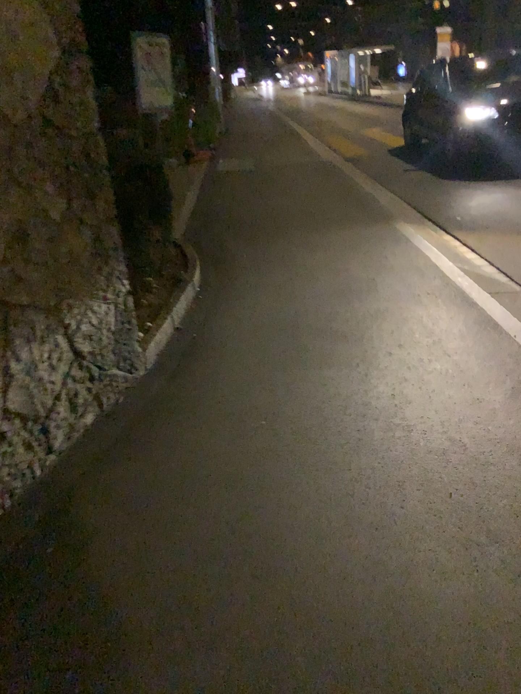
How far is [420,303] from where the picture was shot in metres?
3.98

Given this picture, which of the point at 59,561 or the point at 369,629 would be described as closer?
the point at 369,629

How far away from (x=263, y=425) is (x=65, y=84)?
166cm

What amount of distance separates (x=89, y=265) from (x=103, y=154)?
55 cm

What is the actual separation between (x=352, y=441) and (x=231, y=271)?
261cm

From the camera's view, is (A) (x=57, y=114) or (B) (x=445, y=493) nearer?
(B) (x=445, y=493)

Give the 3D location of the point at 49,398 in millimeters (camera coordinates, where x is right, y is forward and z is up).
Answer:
(-861, 2367, -242)

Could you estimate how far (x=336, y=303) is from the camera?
4027 mm

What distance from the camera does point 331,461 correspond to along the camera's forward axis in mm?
2342

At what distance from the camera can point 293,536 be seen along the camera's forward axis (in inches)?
76.7

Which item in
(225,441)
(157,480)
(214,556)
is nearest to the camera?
(214,556)

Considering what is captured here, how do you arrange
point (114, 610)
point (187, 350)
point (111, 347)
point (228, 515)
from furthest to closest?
point (187, 350) → point (111, 347) → point (228, 515) → point (114, 610)

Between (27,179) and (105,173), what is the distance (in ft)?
2.10

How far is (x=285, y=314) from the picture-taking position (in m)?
3.87

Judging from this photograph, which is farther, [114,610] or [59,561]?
[59,561]

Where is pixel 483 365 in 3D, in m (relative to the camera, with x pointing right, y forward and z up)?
(1.19, 3.07, -0.14)

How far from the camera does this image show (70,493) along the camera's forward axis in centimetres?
221

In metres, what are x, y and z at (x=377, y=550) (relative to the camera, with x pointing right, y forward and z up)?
(0.38, 1.88, -0.69)

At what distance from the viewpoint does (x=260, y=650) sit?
5.15 ft

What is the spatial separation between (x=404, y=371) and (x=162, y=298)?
180 cm

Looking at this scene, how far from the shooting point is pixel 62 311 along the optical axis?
2422 millimetres

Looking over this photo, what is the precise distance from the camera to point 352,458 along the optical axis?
7.72ft

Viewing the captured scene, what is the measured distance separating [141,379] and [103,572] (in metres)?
1.33
